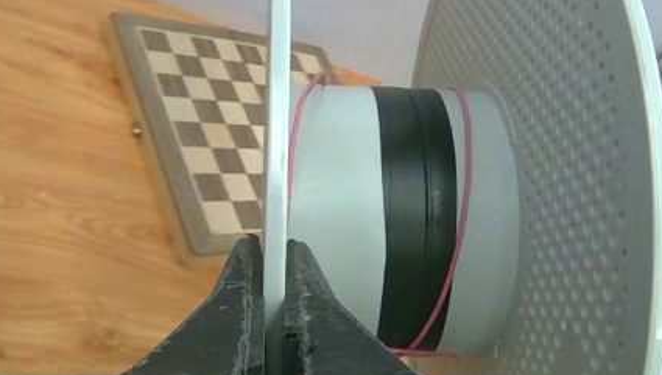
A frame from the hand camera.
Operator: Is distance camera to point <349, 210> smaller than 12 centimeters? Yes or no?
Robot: No
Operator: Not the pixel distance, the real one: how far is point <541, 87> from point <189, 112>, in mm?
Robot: 518
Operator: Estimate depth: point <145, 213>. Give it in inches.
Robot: 22.4
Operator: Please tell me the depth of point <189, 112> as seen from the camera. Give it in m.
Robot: 0.640
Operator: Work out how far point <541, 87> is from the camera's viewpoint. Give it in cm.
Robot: 15.8
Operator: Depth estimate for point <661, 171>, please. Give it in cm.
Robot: 11.5
